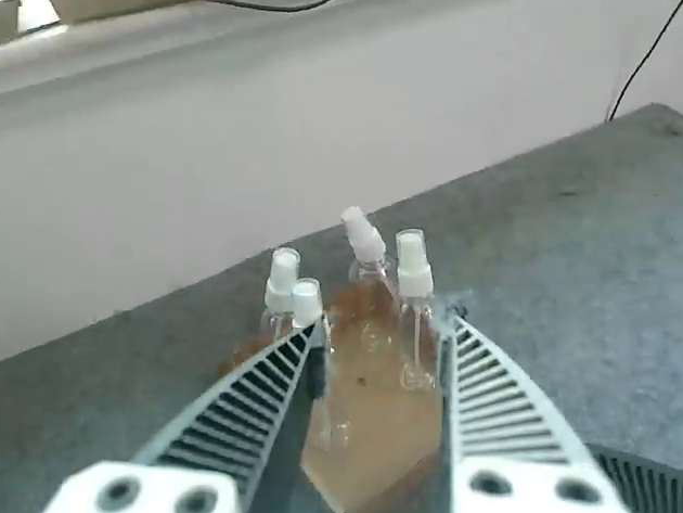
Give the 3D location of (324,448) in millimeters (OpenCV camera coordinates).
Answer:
(-12, 142, 364)

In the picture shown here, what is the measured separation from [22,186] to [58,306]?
0.417 feet

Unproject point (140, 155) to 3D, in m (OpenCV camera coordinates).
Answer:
(-0.175, -0.088, 0.428)

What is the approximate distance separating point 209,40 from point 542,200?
0.387m

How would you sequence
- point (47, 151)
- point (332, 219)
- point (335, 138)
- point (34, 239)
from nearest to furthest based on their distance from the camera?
point (47, 151)
point (34, 239)
point (335, 138)
point (332, 219)

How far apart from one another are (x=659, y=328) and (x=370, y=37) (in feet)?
1.185

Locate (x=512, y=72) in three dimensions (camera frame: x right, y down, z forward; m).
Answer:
(0.196, -0.211, 0.565)

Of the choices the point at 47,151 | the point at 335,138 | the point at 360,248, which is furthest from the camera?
the point at 335,138

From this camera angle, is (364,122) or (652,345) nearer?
(652,345)

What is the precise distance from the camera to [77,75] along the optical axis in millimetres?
372

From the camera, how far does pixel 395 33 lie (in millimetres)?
473

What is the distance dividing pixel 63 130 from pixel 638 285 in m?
0.509

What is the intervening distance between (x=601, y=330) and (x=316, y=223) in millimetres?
300

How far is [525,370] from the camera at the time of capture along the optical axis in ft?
1.294

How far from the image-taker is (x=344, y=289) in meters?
0.429

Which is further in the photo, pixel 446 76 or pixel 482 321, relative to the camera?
pixel 446 76

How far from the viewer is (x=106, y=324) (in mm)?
490

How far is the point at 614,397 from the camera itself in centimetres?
36.8

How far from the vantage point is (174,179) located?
1.486ft

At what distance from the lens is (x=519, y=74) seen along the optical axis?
57.1 cm

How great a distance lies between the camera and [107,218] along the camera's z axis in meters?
0.445

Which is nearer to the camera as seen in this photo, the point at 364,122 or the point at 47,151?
the point at 47,151

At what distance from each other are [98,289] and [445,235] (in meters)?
0.358
